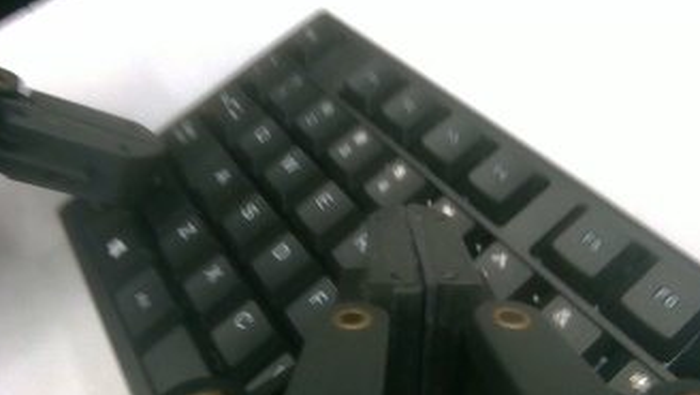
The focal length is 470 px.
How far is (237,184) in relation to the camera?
0.487ft

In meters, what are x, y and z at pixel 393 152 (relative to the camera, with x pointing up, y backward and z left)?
(0.013, -0.140, -0.013)

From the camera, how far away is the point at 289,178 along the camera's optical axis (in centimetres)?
14.3

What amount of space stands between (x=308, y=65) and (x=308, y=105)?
0.02 meters

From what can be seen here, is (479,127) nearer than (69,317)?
Yes

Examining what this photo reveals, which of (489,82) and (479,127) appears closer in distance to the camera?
(479,127)

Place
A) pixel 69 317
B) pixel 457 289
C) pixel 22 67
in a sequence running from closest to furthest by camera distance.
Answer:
pixel 457 289
pixel 69 317
pixel 22 67

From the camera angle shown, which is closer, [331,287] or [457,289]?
[457,289]

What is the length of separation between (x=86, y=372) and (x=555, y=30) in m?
0.21

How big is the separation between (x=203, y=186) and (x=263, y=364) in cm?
6.5

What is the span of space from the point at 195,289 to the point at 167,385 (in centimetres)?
2.6

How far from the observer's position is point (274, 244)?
132 mm

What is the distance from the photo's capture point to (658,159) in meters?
0.14

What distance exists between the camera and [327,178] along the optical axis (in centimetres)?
14.0

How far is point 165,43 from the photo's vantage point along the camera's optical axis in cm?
23.8

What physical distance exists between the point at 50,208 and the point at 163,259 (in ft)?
0.27

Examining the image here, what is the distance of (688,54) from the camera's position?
0.16 meters

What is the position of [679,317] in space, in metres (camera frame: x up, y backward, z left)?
(-0.025, -0.094, -0.070)

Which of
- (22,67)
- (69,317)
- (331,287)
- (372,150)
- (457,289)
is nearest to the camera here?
(457,289)

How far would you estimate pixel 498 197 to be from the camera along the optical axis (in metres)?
0.12

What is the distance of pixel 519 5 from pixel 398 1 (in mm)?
53

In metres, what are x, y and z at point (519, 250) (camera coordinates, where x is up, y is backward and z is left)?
(-0.013, -0.114, -0.042)

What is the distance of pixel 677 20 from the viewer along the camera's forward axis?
16.6 cm
